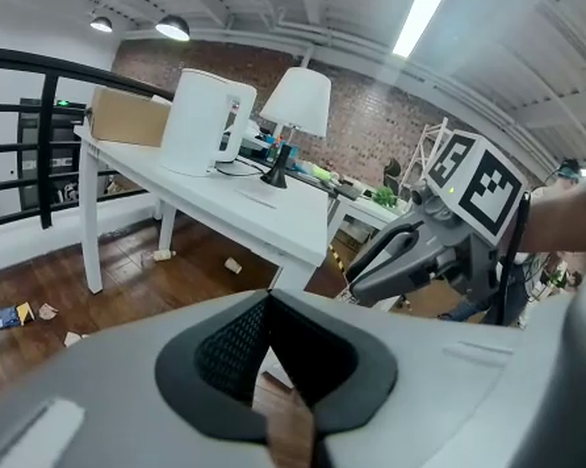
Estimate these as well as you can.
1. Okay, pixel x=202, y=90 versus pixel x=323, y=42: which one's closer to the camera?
pixel x=202, y=90
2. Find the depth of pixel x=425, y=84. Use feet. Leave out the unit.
7.6
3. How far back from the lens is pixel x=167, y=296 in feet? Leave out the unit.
3.0
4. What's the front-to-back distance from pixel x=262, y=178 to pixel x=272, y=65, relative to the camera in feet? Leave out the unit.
6.4
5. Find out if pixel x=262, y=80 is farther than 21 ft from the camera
nope
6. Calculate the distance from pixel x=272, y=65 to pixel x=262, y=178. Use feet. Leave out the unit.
10.8
